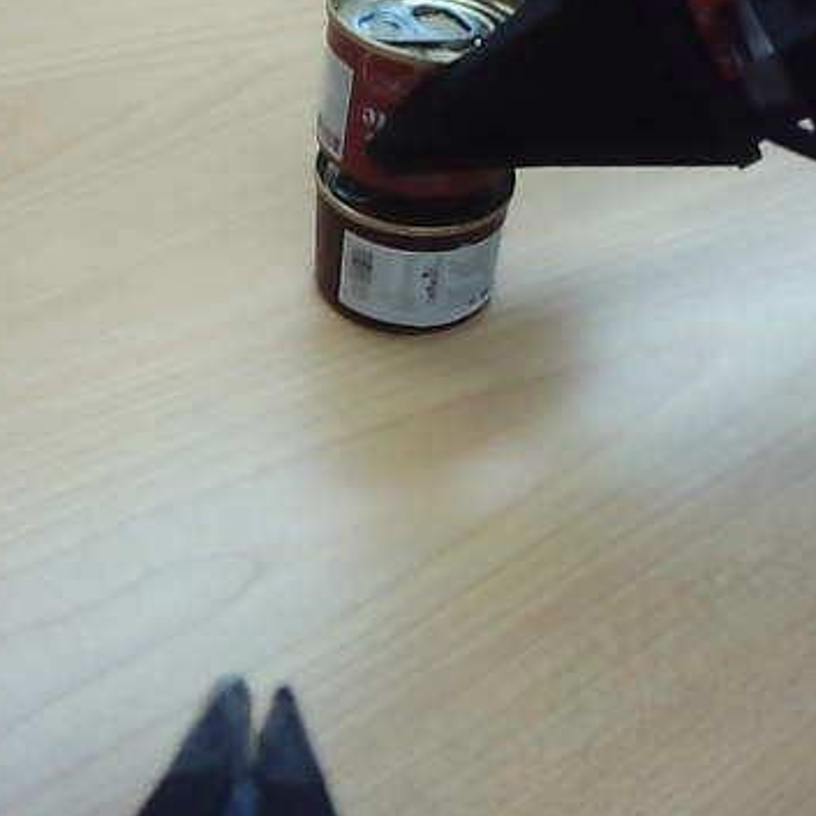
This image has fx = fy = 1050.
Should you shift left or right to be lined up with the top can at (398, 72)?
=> right
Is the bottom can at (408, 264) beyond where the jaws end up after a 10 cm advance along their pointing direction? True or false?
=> True
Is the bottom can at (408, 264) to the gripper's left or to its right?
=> right
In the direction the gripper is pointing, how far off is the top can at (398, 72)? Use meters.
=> 0.174
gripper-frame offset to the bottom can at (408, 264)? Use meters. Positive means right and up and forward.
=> 0.020, -0.045, 0.181
